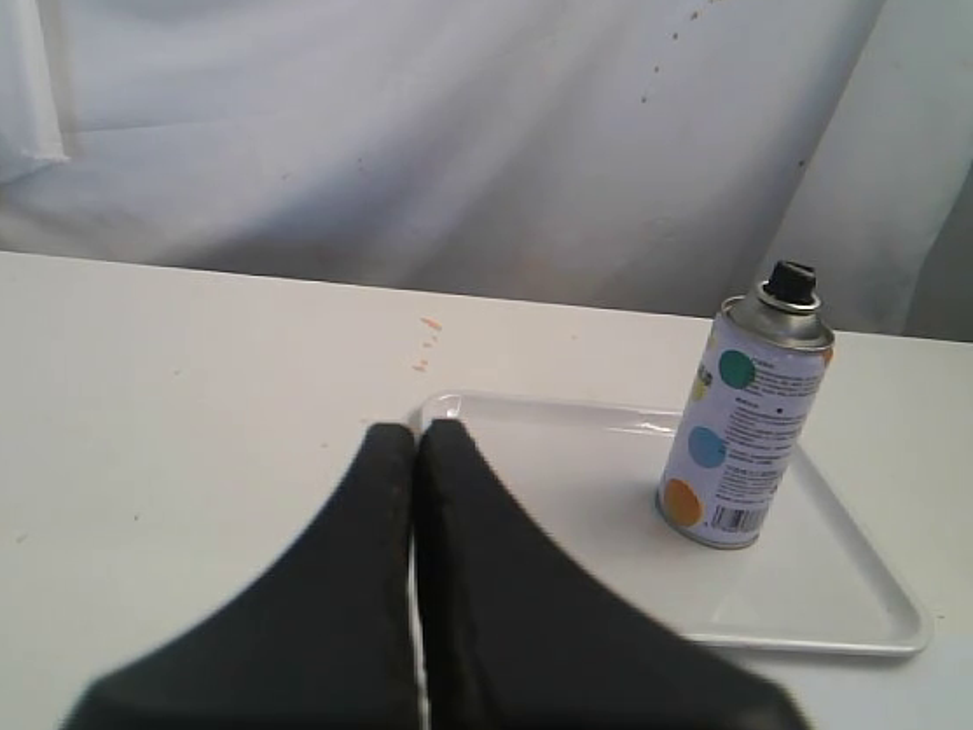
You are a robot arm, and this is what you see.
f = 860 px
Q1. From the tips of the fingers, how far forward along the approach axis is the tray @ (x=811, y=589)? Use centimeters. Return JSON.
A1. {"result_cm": 29.5}

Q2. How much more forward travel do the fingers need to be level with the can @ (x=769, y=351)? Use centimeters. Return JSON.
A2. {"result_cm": 31.7}

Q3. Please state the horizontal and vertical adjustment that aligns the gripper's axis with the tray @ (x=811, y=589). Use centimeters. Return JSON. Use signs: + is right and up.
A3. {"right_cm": 22.2, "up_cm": -25.6}

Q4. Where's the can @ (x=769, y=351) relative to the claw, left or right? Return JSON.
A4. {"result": "right"}

